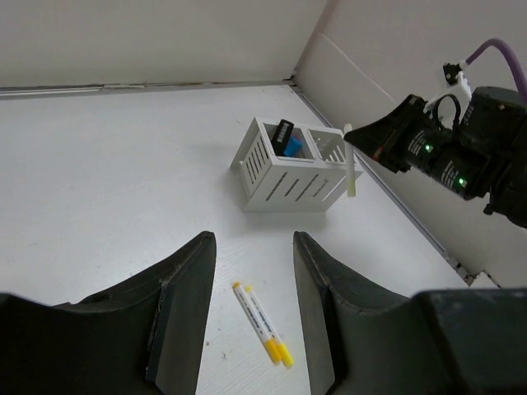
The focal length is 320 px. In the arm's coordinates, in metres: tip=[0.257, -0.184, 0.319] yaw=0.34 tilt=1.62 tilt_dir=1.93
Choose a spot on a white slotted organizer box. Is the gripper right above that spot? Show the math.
White slotted organizer box: at (305, 183)
Going straight down, the gripper lands at: (155, 385)
Error right in the image ≈ 0.168 m
Error up in the image ≈ 0.300 m
Image right, in the arm's axes = (cos(yaw), sin(yaw)) = (cos(0.34), sin(0.34)) = (0.943, 0.333)
Image up, in the arm's axes = (-sin(yaw), cos(yaw)) = (-0.333, 0.943)
Move = error right × image right + error up × image up = 0.168 × (0.943, 0.333) + 0.300 × (-0.333, 0.943) = (0.059, 0.339) m
Goal = tip + move = (0.257, -0.184) + (0.059, 0.339) = (0.316, 0.155) m
Length of the move = √(0.059² + 0.339²) = 0.344 m
Lined up (within 0.02 m)? 0.344 ≥ 0.02, so no
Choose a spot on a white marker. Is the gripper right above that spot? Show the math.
White marker: at (262, 332)
Going straight down, the gripper lands at: (155, 385)
Error right in the image ≈ 0.130 m
Error up in the image ≈ 0.077 m
Image right, in the arm's axes = (cos(yaw), sin(yaw)) = (cos(0.34), sin(0.34)) = (0.943, 0.333)
Image up, in the arm's axes = (-sin(yaw), cos(yaw)) = (-0.333, 0.943)
Move = error right × image right + error up × image up = 0.130 × (0.943, 0.333) + 0.077 × (-0.333, 0.943) = (0.097, 0.116) m
Goal = tip + move = (0.257, -0.184) + (0.097, 0.116) = (0.354, -0.068) m
Length of the move = √(0.097² + 0.116²) = 0.151 m
Lined up (within 0.02 m)? 0.151 ≥ 0.02, so no
